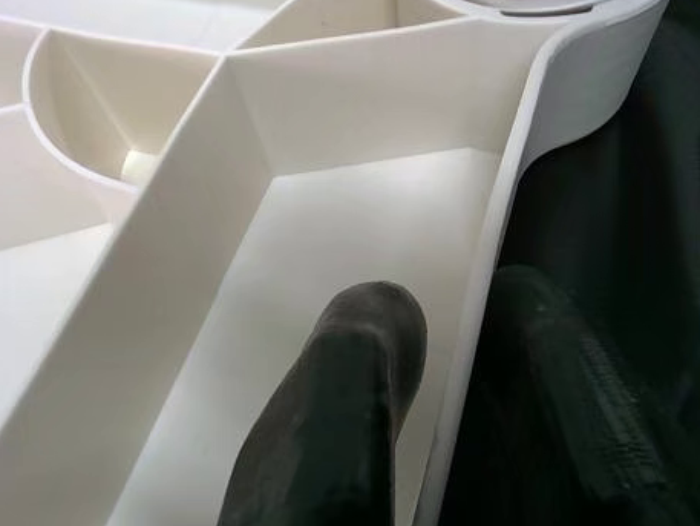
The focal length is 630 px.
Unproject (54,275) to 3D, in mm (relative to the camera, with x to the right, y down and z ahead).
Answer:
(-74, 3, 160)

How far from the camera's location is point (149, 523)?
12.1 centimetres

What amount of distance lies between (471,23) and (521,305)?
60 millimetres

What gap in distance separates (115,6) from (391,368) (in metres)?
0.189

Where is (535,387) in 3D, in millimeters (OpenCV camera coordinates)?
(21, 14, 68)

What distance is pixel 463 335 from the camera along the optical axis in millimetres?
80

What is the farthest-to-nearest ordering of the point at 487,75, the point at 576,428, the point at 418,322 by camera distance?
the point at 487,75, the point at 418,322, the point at 576,428

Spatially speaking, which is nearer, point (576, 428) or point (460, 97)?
point (576, 428)

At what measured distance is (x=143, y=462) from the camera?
0.128 m

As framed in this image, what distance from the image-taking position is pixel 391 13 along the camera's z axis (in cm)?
15.5

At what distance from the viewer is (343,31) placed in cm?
16.0

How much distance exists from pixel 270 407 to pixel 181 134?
0.238ft

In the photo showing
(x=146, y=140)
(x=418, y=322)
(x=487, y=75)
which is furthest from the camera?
(x=146, y=140)

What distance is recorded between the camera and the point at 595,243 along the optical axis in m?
0.135

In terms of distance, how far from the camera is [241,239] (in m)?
0.155

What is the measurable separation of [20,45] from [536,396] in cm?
14.9

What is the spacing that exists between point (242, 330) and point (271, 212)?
3.3cm

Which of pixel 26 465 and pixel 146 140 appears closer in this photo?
pixel 26 465

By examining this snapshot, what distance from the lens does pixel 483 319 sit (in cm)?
8.2

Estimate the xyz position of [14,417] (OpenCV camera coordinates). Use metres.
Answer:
(-0.050, 0.023, 0.096)

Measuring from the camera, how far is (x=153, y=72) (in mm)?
150

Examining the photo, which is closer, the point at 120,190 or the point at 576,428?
the point at 576,428
